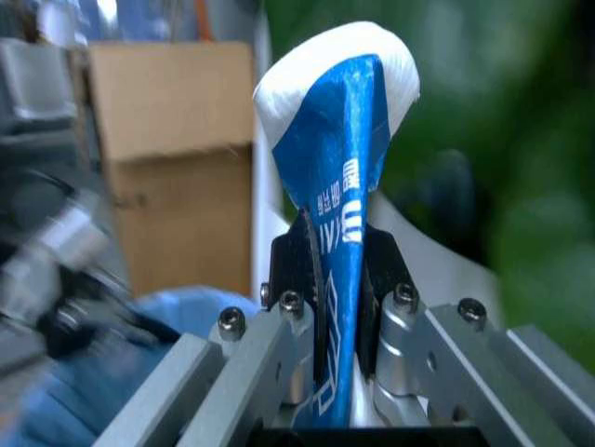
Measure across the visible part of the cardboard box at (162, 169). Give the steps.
True size ≈ 33.8 cm
Endpoints: (106, 170), (250, 168)
Size in the image = √((250 − 106)² + (170 − 168)²) = 144 px
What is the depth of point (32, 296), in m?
0.263
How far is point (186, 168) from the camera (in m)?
0.734
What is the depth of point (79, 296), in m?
0.287
